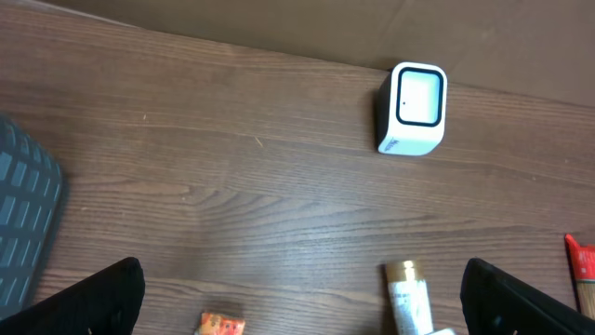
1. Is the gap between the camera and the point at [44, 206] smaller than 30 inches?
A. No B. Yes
B
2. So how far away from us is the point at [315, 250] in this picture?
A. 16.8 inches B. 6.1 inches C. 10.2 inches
A
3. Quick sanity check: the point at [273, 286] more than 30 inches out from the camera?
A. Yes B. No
B
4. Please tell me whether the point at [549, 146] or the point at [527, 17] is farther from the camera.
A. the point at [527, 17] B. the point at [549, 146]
B
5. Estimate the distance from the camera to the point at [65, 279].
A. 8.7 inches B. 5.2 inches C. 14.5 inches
C
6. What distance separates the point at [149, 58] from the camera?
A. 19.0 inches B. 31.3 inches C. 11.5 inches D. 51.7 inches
A
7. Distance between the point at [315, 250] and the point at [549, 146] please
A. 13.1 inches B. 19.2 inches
B
